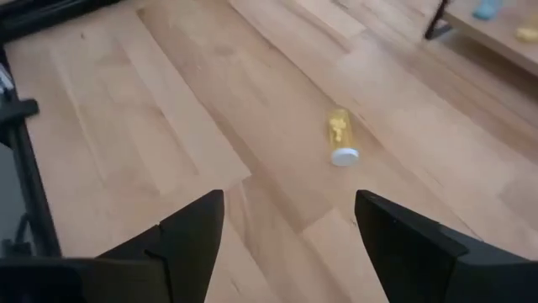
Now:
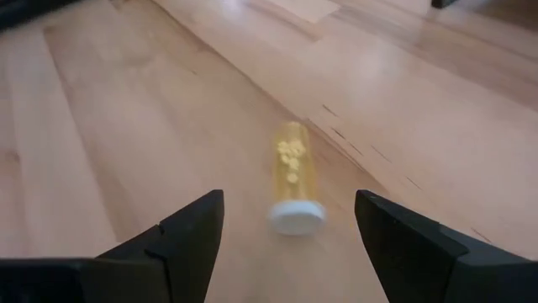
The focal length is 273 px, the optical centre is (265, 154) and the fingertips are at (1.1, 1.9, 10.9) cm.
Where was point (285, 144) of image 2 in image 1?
[335, 120]
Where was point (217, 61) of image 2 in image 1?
[283, 60]
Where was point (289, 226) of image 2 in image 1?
[339, 161]
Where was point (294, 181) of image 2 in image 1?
[339, 140]
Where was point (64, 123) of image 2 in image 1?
[185, 92]
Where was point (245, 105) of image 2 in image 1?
[305, 93]
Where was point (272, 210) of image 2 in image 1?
[331, 153]
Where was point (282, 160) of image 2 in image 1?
[333, 129]
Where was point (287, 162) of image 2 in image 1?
[335, 130]
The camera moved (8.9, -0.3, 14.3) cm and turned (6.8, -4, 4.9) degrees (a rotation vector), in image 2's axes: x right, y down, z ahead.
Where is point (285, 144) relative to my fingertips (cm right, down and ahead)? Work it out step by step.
Same point in image 1: (335, 120)
Lens distortion: small
With the camera's turn undone = (335, 120) rotated by (-6.8, 4, -4.9) degrees = (353, 145)
Parallax in x = 353 - 285 = 68 px
Pixels from centre = 353 - 265 = 88 px
Depth = (focal length * move right - pixels from centre * move ahead) / parallax = (273 * 8.9 - 88 * 14.3) / 68 = (2429.7 - 1258.4) / 68 = 1171.3 / 68 = 17.2 cm
Right of the camera = (x - centre x) * depth / focal length = (285 - 265) * 17.2 / 273 = 1.3 cm
Down from the camera = (y - centre y) * depth / focal length = (144 - 154) * 17.2 / 273 = -0.6 cm
Offset = (right, down, depth) - fingertips = (1.3, -0.6, 17.2) - (1.1, 1.9, 10.9) = (0.2, -2.5, 6.3) cm
If I closed now, would that point be between the fingertips? no
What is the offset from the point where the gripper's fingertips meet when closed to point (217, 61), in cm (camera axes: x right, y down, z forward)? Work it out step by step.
Same point in image 1: (283, 60)
Lens distortion: small
With the camera's turn undone = (283, 60) rotated by (-6.8, 4, -4.9) degrees = (295, 93)
Parallax in x = 295 - 217 = 78 px
Pixels from centre = 295 - 265 = 30 px
Depth = (focal length * move right - pixels from centre * move ahead) / parallax = (273 * 8.9 - 30 * 14.3) / 78 = (2429.7 - 429) / 78 = 2000.7 / 78 = 25.7 cm
Right of the camera = (x - centre x) * depth / focal length = (217 - 265) * 25.7 / 273 = -4.5 cm
Down from the camera = (y - centre y) * depth / focal length = (61 - 154) * 25.7 / 273 = -8.8 cm
Offset = (right, down, depth) - fingertips = (-4.5, -8.8, 25.7) - (1.1, 1.9, 10.9) = (-5.6, -10.7, 14.8) cm
If I closed now, would that point be between the fingertips? no
